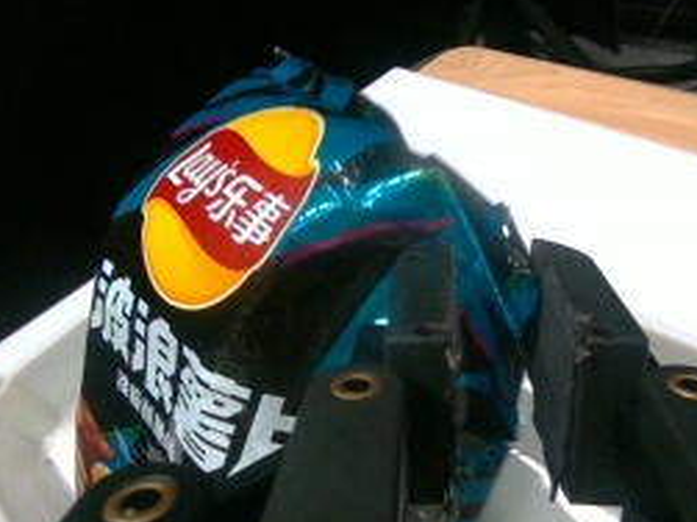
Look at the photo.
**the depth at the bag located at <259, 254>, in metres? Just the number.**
0.122

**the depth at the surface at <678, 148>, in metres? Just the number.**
0.311

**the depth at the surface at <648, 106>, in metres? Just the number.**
0.376

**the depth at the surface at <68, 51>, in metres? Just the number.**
0.945

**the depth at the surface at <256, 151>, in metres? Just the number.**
0.143

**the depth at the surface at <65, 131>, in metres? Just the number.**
0.985

